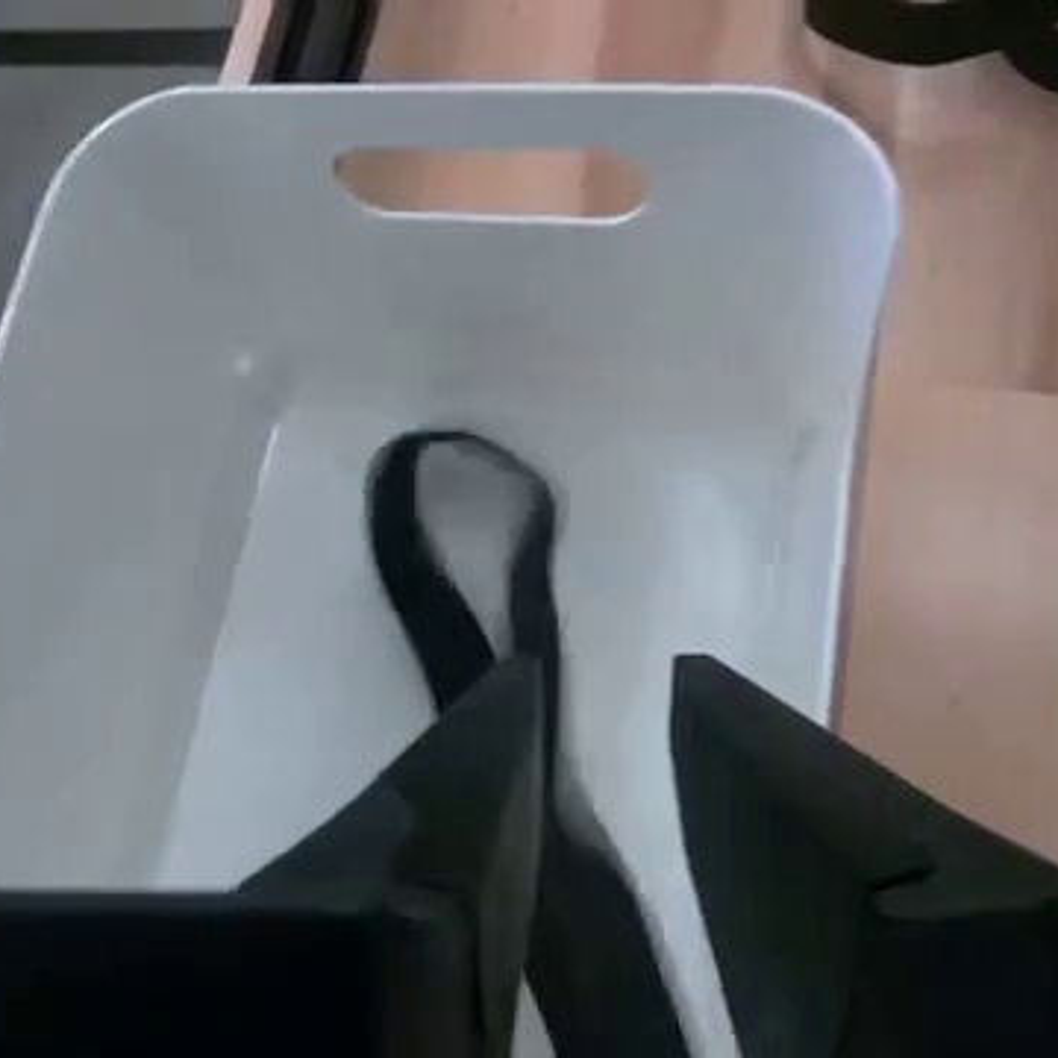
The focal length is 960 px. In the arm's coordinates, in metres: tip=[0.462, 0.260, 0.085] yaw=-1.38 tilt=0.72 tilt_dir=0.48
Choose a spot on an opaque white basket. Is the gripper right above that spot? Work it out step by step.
Opaque white basket: at (116, 592)
Spot straight below the gripper: (689, 772)
Offset right in the image ≈ -0.106 m
Offset up in the image ≈ 0.034 m
Image right, in the arm's axes = (cos(yaw), sin(yaw)) = (cos(-1.38), sin(-1.38)) = (0.190, -0.982)
Image up, in the arm's axes = (-sin(yaw), cos(yaw)) = (0.982, 0.190)
Move = offset right * image right + offset up * image up = -0.106 * (0.190, -0.982) + 0.034 * (0.982, 0.190) = (0.013, 0.111) m
New position = tip + move = (0.462, 0.260) + (0.013, 0.111) = (0.475, 0.371) m
Length of the move = sqrt(0.013^2 + 0.111^2) = 0.112 m
Lined up (within 0.02 m)? 0.112 >= 0.02, so no
